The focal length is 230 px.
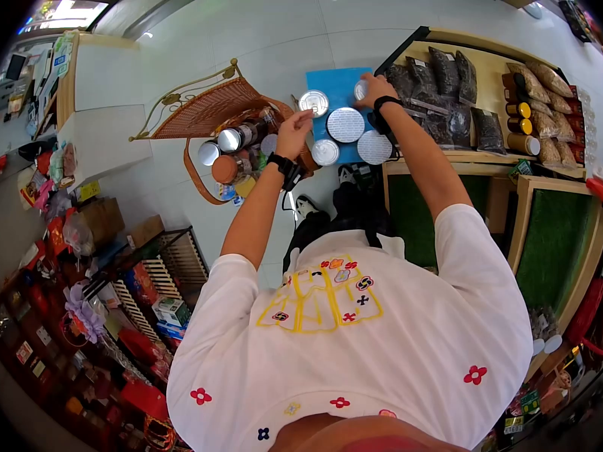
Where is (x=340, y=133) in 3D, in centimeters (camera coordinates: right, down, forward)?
(9.8, -24.1, 56.6)

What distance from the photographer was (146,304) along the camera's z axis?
58.75 inches

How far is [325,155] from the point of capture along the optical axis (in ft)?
2.33

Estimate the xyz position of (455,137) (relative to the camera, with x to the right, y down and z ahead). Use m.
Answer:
(0.602, -0.358, 0.719)

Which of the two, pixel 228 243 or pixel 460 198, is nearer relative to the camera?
pixel 460 198

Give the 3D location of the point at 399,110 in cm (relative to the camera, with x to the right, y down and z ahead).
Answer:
(21.3, -26.0, 43.5)

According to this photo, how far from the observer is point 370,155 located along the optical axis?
59.7cm

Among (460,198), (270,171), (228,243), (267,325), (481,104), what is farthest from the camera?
(481,104)

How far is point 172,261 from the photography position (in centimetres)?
197.2

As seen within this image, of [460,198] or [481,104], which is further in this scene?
[481,104]

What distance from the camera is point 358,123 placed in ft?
1.79

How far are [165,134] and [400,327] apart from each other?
916 millimetres

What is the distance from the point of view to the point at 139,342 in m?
1.50

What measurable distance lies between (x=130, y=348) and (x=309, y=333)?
234.8 centimetres

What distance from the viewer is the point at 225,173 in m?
0.74

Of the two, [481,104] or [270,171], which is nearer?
[270,171]

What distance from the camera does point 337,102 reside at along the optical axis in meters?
0.72

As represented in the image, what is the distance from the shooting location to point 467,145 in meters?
0.74

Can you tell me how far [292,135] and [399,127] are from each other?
0.24 metres

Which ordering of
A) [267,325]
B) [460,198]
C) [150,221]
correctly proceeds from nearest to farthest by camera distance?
[267,325] → [460,198] → [150,221]

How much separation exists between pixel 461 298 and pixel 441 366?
0.08 m

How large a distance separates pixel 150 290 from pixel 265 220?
165.3 centimetres

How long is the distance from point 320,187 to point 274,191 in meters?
1.08
